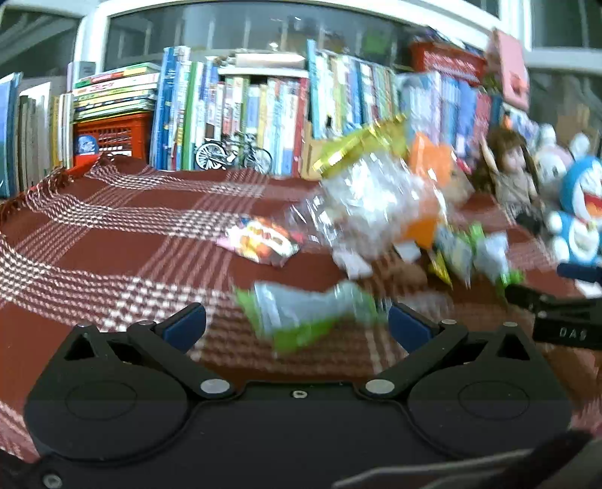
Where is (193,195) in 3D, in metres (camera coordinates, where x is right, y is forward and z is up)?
(-0.174, 0.436, 0.069)

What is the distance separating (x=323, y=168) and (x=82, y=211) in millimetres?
358

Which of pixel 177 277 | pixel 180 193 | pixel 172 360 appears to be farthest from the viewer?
pixel 180 193

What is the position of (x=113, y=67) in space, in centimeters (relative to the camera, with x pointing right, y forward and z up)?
(-65.9, 69.3, 60.0)

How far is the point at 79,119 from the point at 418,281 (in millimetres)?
783

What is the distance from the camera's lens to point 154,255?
0.878 ft

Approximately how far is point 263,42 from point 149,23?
0.430 m

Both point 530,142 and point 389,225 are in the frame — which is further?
point 530,142

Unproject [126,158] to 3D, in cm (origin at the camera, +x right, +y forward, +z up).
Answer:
(-39.1, 53.1, 17.7)

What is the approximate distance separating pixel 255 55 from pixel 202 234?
0.482m

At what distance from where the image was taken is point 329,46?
2.456 feet

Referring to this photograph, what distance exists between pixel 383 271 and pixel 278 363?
0.164 meters

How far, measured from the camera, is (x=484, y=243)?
0.823 ft

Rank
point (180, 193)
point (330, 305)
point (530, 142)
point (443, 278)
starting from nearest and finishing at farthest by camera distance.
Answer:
point (330, 305)
point (443, 278)
point (180, 193)
point (530, 142)

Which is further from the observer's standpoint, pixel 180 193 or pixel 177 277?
pixel 180 193

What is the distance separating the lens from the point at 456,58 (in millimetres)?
547

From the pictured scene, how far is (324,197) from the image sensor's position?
1.038ft

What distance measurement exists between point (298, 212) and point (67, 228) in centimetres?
31.4

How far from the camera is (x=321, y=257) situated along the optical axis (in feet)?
1.010

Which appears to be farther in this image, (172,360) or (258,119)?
(258,119)

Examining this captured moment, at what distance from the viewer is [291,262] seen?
292 millimetres

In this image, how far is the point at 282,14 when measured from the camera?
27.20 inches

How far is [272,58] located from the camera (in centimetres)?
55.7
